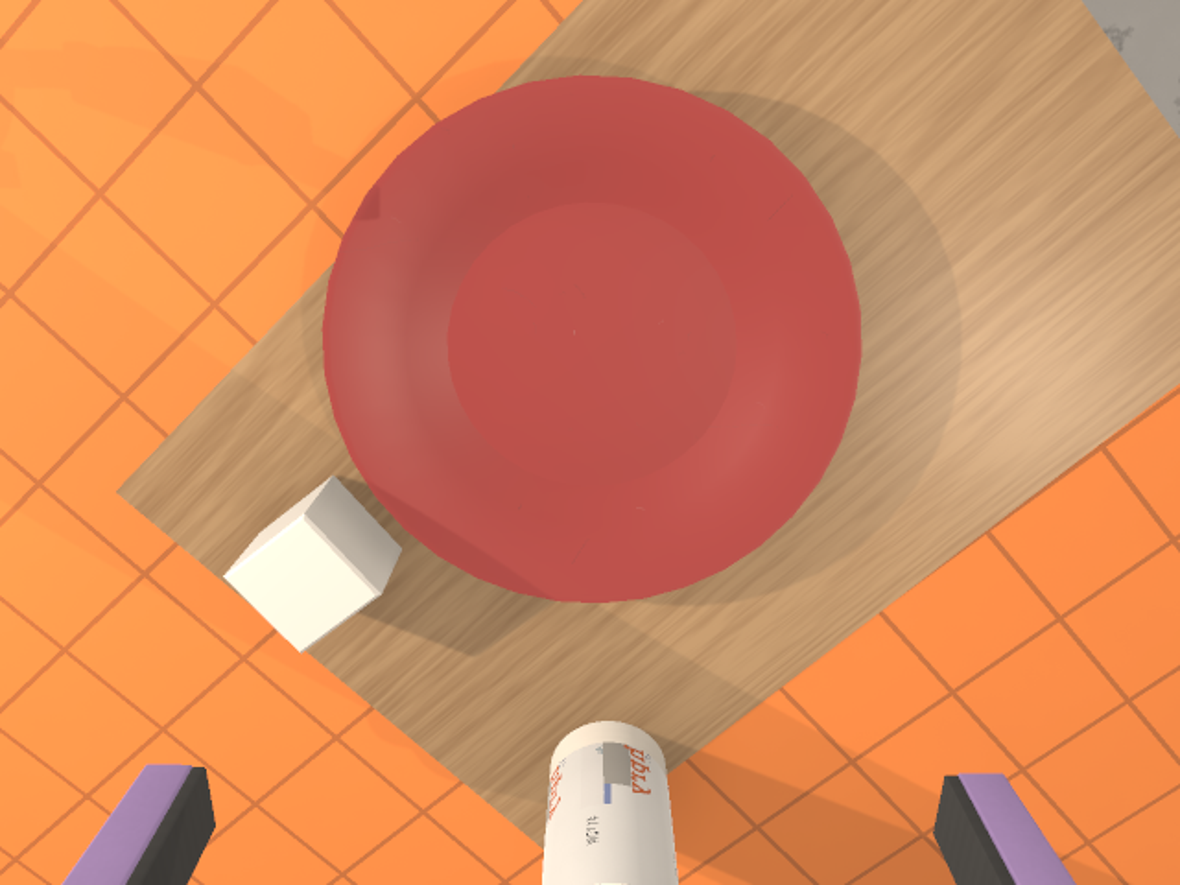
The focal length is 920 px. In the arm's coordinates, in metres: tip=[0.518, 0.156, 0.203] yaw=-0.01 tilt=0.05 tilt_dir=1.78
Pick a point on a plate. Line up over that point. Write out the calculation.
Plate: at (592, 340)
Going straight down, the gripper lands at: (589, 367)
Gap right in the image ≈ 0.001 m
Gap up in the image ≈ 0.011 m
Image right, in the arm's axes = (cos(yaw), sin(yaw)) = (cos(-0.01), sin(-0.01)) = (1.000, -0.010)
Image up, in the arm's axes = (-sin(yaw), cos(yaw)) = (0.010, 1.000)
Move = gap right × image right + gap up × image up = 0.001 × (1.000, -0.010) + 0.011 × (0.010, 1.000) = (0.001, 0.011) m
New position = tip + move = (0.518, 0.156) + (0.001, 0.011) = (0.519, 0.167) m
Length of the move = √(0.001² + 0.011²) = 0.011 m
Already lined up (within 0.02 m)? 0.011 < 0.02, so yes
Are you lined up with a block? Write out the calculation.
Block: at (316, 565)
Going straight down, the gripper lands at: (589, 367)
Gap right in the image ≈ -0.098 m
Gap up in the image ≈ -0.067 m
Image right, in the arm's axes = (cos(yaw), sin(yaw)) = (cos(-0.01), sin(-0.01)) = (1.000, -0.010)
Image up, in the arm's axes = (-sin(yaw), cos(yaw)) = (0.010, 1.000)
Move = gap right × image right + gap up × image up = -0.098 × (1.000, -0.010) + (-0.067) × (0.010, 1.000) = (-0.099, -0.066) m
New position = tip + move = (0.518, 0.156) + (-0.099, -0.066) = (0.419, 0.090) m
Length of the move = √((-0.099)² + (-0.066)²) = 0.119 m
Lined up (within 0.02 m)? 0.119 ≥ 0.02, so no
